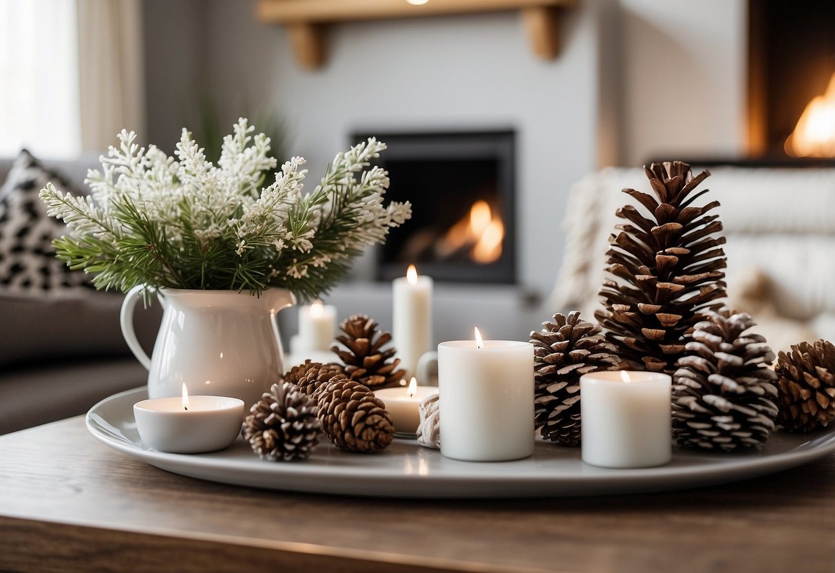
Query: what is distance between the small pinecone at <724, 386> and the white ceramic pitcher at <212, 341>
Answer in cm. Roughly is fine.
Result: 44
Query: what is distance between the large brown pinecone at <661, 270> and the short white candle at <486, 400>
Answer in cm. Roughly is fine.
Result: 20
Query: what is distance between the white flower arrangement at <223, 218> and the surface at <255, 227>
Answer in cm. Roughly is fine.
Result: 4
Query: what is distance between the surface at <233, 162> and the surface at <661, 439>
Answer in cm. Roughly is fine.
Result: 45
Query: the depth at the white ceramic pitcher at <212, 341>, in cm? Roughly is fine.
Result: 115
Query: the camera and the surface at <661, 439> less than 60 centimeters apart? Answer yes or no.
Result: no
